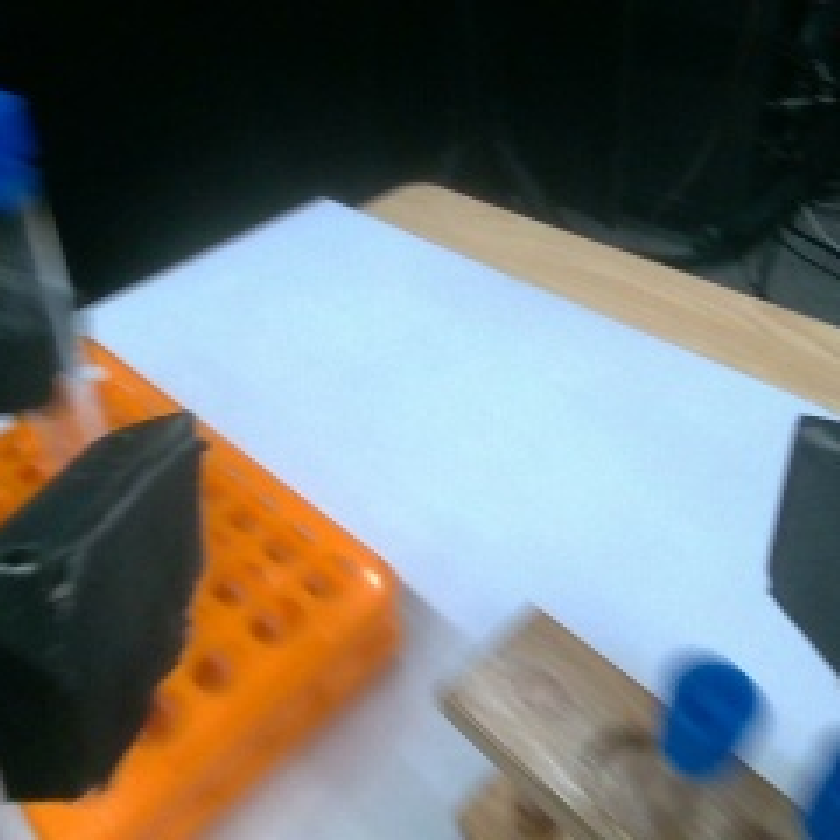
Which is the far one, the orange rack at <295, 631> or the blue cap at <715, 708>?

My answer is the orange rack.

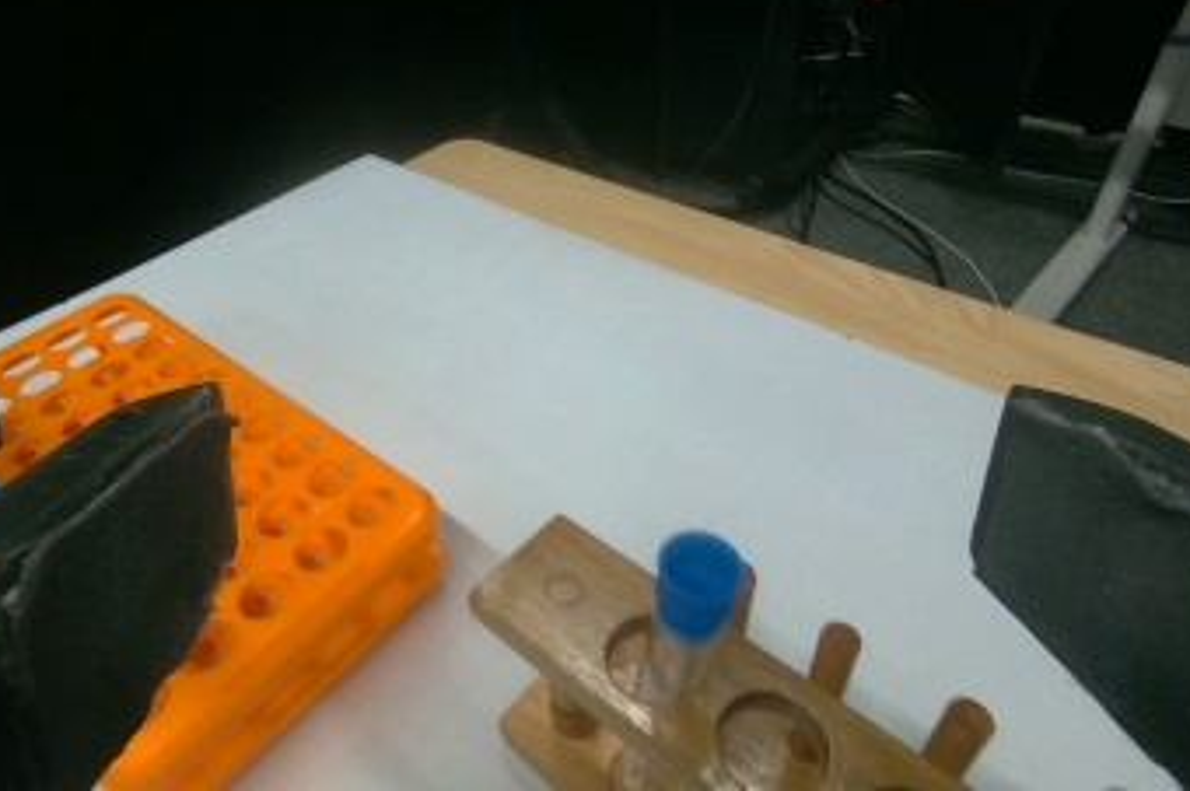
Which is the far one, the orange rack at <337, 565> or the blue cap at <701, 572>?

My answer is the orange rack.

